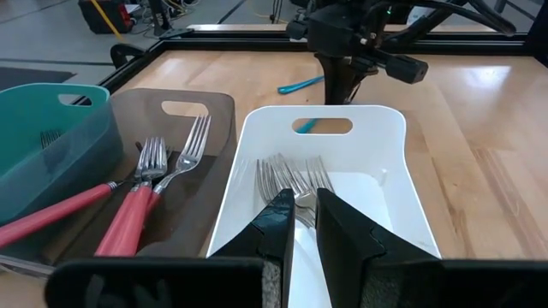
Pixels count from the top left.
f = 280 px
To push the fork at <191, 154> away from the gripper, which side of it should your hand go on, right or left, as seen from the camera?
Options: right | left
right

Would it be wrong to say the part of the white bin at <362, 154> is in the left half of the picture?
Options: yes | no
yes

